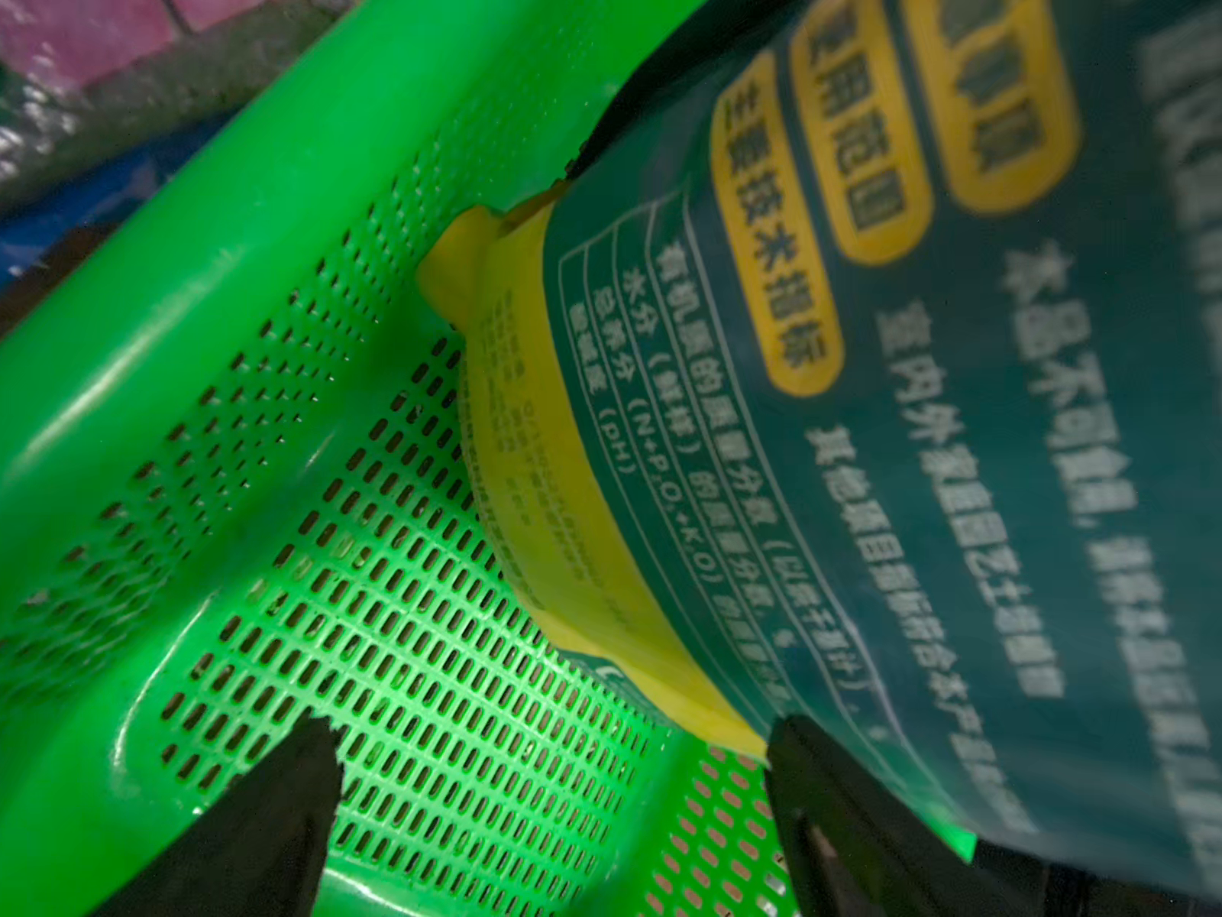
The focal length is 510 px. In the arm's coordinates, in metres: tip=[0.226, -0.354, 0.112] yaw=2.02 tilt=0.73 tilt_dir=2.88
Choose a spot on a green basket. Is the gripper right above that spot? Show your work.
Green basket: pixel (166, 545)
Going straight down, the gripper lands at: (410, 626)
Error right in the picture ≈ -0.065 m
Error up in the picture ≈ 0.034 m
Picture right, in the arm's axes = (cos(yaw), sin(yaw)) = (cos(2.02), sin(2.02)) = (-0.434, 0.901)
Picture up, in the arm's axes = (-sin(yaw), cos(yaw)) = (-0.901, -0.434)
Move = error right * picture right + error up * picture up = -0.065 * (-0.434, 0.901) + 0.034 * (-0.901, -0.434) = (-0.002, -0.073) m
Goal = tip + move = (0.226, -0.354) + (-0.002, -0.073) = (0.224, -0.427) m
Distance to move = sqrt((-0.002)^2 + (-0.073)^2) = 0.073 m
Lined up (within 0.02 m)? 0.073 >= 0.02, so no
